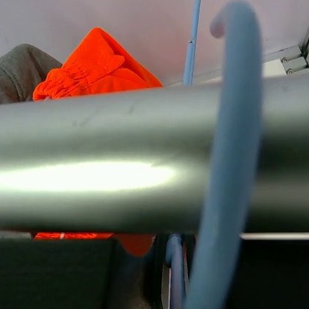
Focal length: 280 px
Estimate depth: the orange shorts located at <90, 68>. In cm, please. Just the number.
26
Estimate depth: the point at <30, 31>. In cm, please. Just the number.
42
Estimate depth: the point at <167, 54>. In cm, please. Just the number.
53
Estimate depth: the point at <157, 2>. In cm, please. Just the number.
42
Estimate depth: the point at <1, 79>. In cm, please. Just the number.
26
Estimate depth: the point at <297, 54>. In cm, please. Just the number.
57
